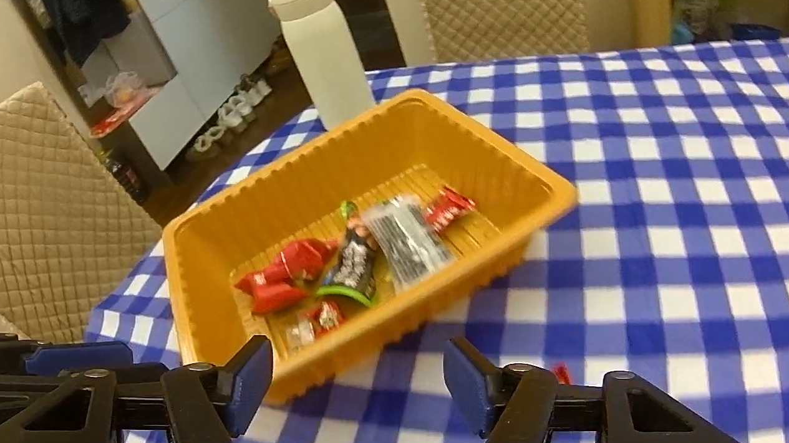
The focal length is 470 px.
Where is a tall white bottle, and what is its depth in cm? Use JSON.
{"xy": [315, 32], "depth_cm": 44.8}
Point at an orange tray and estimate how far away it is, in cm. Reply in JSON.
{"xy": [413, 144], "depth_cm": 43.5}
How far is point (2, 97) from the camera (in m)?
1.583
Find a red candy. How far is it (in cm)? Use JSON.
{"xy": [447, 206], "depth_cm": 37.4}
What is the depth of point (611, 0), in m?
1.052
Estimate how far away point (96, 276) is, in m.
0.901
